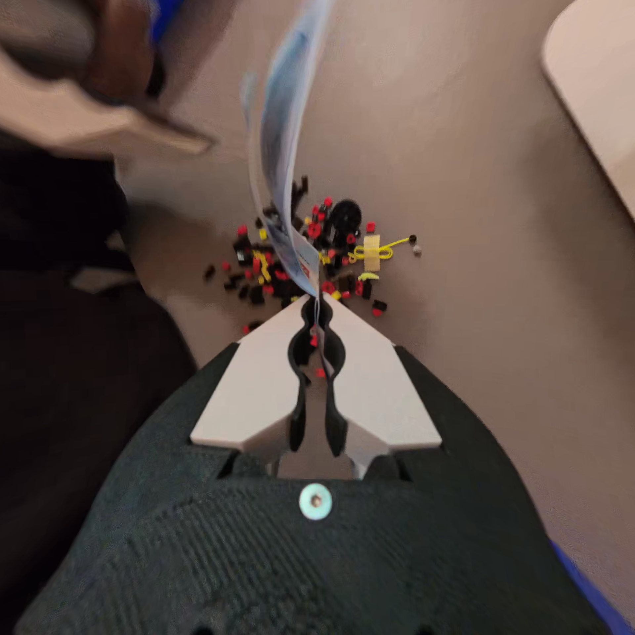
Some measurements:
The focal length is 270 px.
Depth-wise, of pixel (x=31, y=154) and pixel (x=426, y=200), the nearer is pixel (x=426, y=200).
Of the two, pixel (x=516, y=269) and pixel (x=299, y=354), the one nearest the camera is pixel (x=299, y=354).
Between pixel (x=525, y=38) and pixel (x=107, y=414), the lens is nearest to pixel (x=525, y=38).
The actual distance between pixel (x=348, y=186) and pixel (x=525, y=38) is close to 0.16 metres.
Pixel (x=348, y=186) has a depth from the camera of 0.27 metres.
